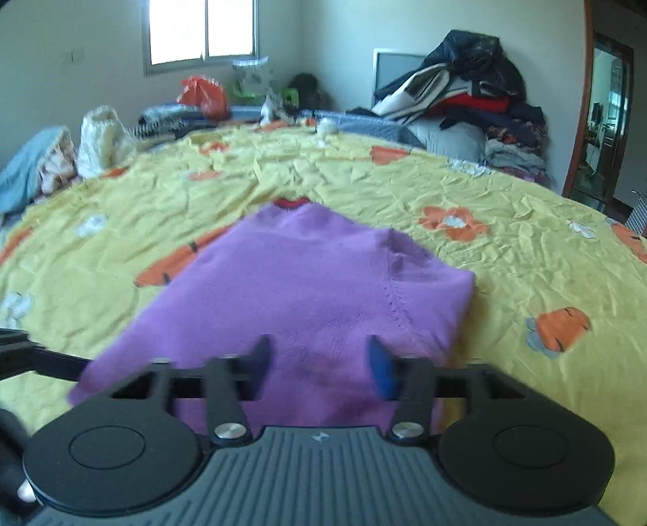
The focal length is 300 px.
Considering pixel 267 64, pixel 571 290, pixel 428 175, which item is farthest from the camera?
pixel 267 64

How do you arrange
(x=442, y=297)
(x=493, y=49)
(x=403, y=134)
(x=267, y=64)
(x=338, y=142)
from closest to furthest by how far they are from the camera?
(x=442, y=297), (x=338, y=142), (x=403, y=134), (x=493, y=49), (x=267, y=64)

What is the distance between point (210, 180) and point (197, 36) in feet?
7.599

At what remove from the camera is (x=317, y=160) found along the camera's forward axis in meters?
0.580

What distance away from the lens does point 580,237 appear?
350 mm

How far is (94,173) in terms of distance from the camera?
26.93 inches

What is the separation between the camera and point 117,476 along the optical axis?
36 mm

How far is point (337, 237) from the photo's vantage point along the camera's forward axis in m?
0.313

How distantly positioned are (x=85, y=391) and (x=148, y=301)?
4.95 inches

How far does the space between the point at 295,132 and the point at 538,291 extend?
76.3cm

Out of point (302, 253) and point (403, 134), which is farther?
point (403, 134)

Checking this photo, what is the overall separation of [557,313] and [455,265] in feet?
0.407

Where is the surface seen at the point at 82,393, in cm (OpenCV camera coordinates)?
(-15.7, 7.9, 13.9)

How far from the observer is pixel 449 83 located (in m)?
1.519

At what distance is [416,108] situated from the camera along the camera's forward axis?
161.6 cm

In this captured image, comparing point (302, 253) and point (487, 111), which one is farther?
point (487, 111)

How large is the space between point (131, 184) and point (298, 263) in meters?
0.488

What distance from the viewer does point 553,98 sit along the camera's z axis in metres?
1.397

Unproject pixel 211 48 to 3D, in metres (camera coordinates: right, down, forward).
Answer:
(-0.931, -1.883, 1.911)

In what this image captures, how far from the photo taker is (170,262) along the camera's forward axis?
0.307 meters

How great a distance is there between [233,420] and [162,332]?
6.36 inches

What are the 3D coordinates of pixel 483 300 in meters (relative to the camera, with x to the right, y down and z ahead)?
(0.150, 0.026, 0.253)
